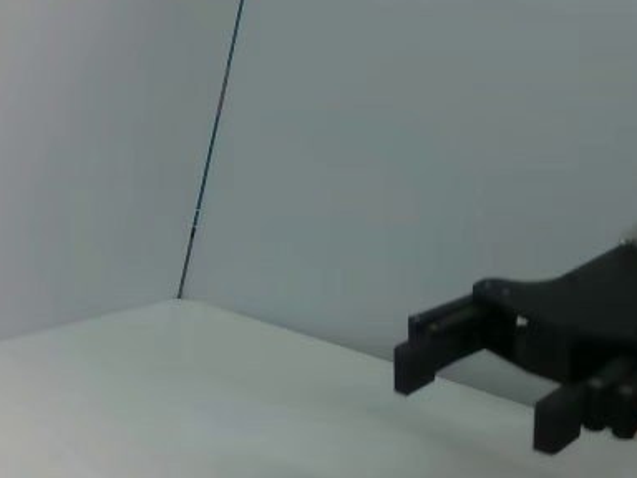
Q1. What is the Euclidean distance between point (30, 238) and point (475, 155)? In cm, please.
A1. 36 centimeters

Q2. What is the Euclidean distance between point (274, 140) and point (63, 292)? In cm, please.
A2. 24 centimeters

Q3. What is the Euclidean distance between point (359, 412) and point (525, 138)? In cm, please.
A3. 27 centimeters

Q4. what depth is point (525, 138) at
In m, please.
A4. 0.82 meters

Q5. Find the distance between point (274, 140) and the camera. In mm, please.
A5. 869 millimeters

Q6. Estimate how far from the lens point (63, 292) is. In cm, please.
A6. 73 centimeters

